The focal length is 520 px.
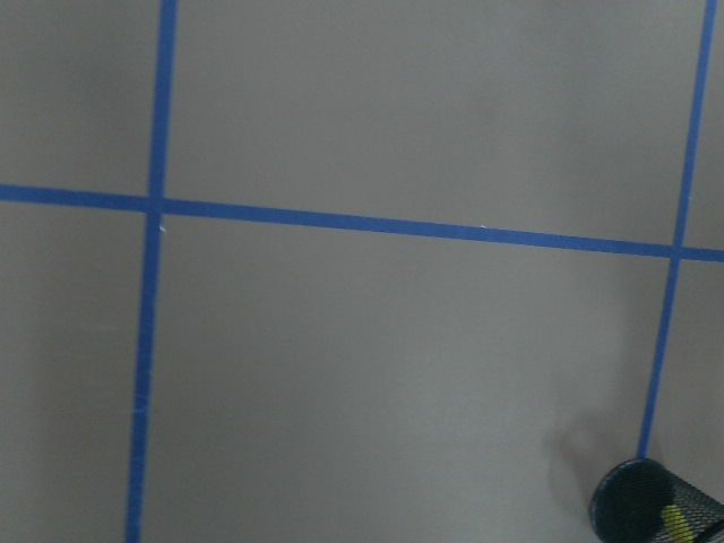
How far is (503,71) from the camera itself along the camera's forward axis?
37.7 cm

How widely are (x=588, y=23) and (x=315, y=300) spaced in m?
0.287

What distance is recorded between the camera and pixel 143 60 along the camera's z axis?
1.066 feet

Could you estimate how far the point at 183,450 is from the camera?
1.181 feet

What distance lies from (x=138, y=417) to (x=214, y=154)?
182 mm

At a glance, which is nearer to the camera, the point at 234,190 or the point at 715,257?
the point at 234,190

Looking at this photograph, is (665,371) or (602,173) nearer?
(602,173)

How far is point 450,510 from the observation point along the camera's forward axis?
0.412 meters

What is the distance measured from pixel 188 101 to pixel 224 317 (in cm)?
14.2

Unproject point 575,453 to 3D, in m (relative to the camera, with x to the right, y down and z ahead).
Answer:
(0.175, 0.147, 0.431)

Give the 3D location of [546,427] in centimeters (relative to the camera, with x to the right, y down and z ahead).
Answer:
(14.9, 12.3, 42.2)

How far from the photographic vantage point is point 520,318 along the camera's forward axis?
1.327 feet

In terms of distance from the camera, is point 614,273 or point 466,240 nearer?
point 466,240

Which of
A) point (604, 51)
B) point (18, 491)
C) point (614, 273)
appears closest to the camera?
point (18, 491)

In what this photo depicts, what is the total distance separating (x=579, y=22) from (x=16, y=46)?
37.6cm

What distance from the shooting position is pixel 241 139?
13.52 inches

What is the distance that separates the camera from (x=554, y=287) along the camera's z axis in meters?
0.408

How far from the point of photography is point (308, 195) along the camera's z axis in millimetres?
357

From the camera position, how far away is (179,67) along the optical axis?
0.330 m

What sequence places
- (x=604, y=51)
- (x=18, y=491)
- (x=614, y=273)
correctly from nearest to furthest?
(x=18, y=491)
(x=604, y=51)
(x=614, y=273)

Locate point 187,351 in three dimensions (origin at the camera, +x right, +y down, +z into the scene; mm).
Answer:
(-117, 52, 352)

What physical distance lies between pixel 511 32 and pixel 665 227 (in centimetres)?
20.0

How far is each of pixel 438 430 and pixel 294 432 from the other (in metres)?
0.109
